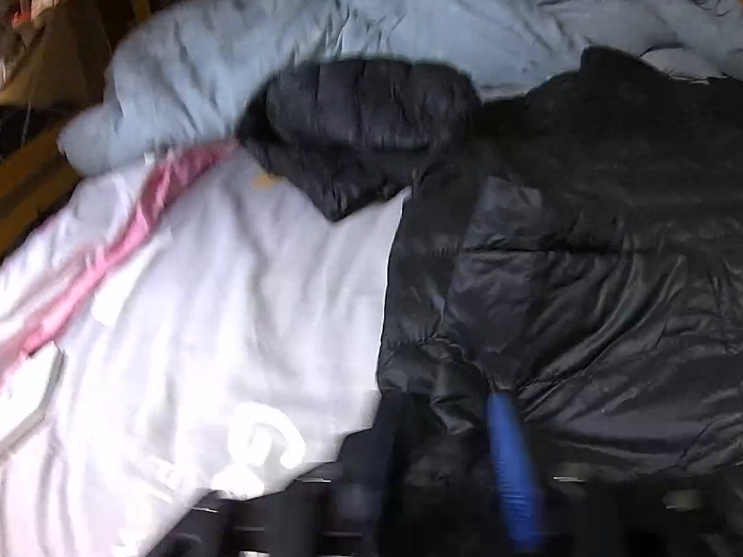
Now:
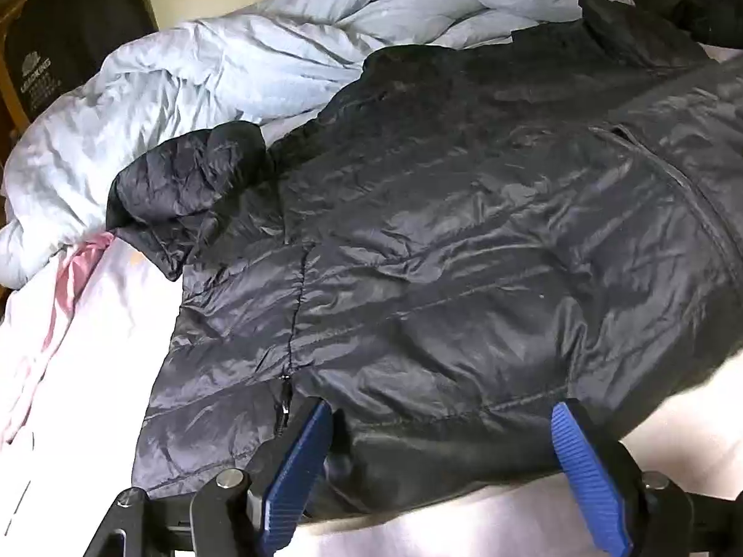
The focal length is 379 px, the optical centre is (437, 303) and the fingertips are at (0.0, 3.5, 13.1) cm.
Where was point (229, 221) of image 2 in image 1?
[473, 171]
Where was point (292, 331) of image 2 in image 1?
[736, 384]
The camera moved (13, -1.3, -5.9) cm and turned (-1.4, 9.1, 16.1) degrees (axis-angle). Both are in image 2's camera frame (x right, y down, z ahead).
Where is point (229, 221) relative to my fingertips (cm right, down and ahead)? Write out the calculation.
In image 1: (473, 171)
Lens distortion: too large to triangulate
Estimated depth: about 26.7 cm
Right of the camera: about -16.8 cm
Down from the camera: about -6.6 cm
Offset = (right, down, depth) - fingertips = (-16.8, -6.6, 26.7) - (0.0, 3.5, 13.1) = (-16.8, -10.1, 13.6) cm
If I closed now, would that point be between the fingertips? no
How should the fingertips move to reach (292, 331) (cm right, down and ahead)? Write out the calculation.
In image 1: (736, 384)
Lens distortion: too large to triangulate
Estimated depth: about 15.5 cm
Right of the camera: about -6.3 cm
Down from the camera: about 1.2 cm
Offset = (right, down, depth) - fingertips = (-6.3, 1.2, 15.5) - (0.0, 3.5, 13.1) = (-6.3, -2.3, 2.4) cm
If I closed now, would that point be between the fingertips? no
